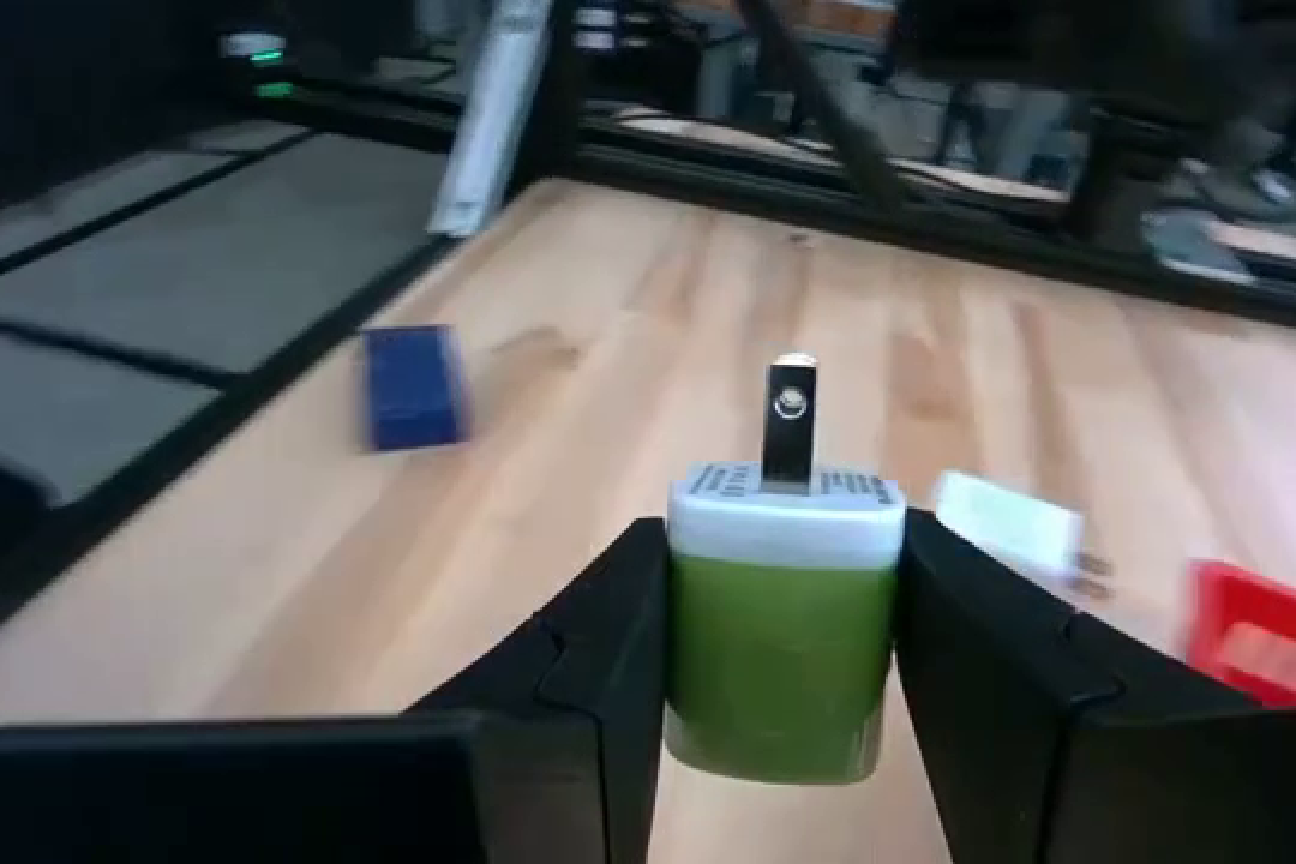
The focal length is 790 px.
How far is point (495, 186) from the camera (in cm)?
44.8
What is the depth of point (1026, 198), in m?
0.527
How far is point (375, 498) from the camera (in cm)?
26.4
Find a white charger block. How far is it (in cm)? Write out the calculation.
Position in the image: (1021, 529)
Edges: (935, 504), (1078, 553)
Apparent size = √((1078 − 935)² + (553 − 504)²) = 151 px
Actual size ≈ 4.8 cm
Depth = focal length × actual size / apparent size = 790 × 4.8 / 151 = 25.1 cm
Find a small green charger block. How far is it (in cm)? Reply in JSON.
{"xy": [786, 555], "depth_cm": 9.2}
